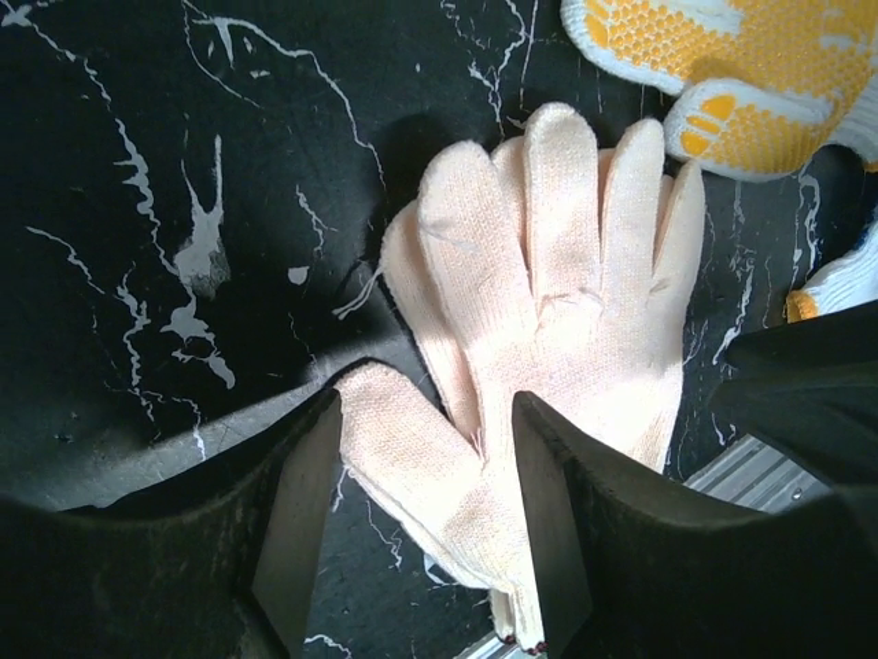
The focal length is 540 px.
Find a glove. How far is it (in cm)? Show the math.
Position in the image: (571, 319)
Edge pixels: (450, 575), (594, 138)
Apparent span = sqrt((594 - 450)**2 + (575 - 138)**2) = 460 px
True span ~ 16.1 cm
Distance = focal length * true span / apparent span = 540 * 16.1 / 460 = 18.9 cm
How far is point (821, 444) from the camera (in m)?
0.181
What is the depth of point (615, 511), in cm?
6.8
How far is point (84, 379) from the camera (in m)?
0.129
